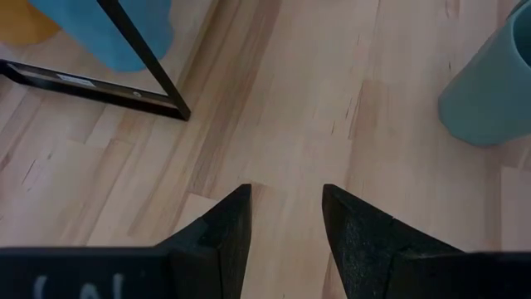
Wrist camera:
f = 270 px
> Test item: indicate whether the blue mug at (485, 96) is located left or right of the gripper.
right
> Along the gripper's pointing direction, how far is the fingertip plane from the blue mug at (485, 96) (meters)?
0.115 meters
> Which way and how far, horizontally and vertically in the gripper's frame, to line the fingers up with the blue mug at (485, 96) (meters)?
0.161 meters to the right / 0.025 meters up
